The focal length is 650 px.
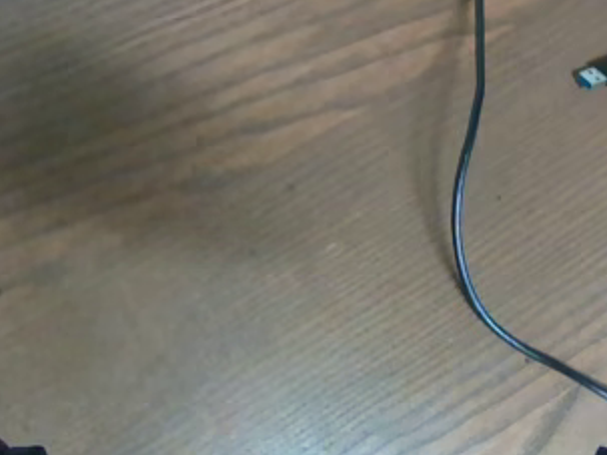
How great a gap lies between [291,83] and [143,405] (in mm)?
175

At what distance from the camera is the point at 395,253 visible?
1.073 feet

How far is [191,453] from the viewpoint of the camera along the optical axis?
292mm

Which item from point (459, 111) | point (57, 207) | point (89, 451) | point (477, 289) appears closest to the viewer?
point (89, 451)

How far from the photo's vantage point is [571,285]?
337mm

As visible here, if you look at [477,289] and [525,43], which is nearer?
[477,289]

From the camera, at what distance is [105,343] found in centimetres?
29.8

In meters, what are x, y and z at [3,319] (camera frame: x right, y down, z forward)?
(-0.134, 0.041, 0.294)

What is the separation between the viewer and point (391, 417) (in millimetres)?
308

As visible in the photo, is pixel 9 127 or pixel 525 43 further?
pixel 525 43

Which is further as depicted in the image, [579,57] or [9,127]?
[579,57]

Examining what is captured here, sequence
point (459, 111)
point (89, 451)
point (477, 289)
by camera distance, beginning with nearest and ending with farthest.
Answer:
point (89, 451), point (477, 289), point (459, 111)

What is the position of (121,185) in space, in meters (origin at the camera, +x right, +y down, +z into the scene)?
(-0.086, -0.020, 0.315)

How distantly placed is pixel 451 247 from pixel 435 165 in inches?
1.75

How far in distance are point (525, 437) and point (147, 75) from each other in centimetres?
26.1

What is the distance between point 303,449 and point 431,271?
108 millimetres

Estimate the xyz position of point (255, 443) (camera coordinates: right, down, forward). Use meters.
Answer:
(-0.022, 0.099, 0.296)

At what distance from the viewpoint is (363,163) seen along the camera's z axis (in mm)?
336

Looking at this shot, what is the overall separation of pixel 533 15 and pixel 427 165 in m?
0.116

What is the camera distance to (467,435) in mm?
311

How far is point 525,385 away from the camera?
0.321 m

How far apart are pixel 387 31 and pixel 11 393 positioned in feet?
0.851

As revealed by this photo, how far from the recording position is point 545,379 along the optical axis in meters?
0.323
